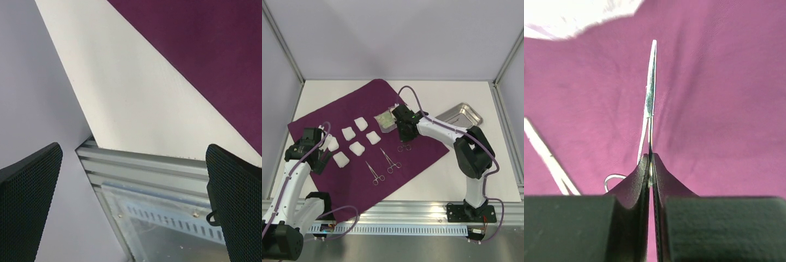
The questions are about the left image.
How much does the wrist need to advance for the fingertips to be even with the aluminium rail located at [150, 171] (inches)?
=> 3.1
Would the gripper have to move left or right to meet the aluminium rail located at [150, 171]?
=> right
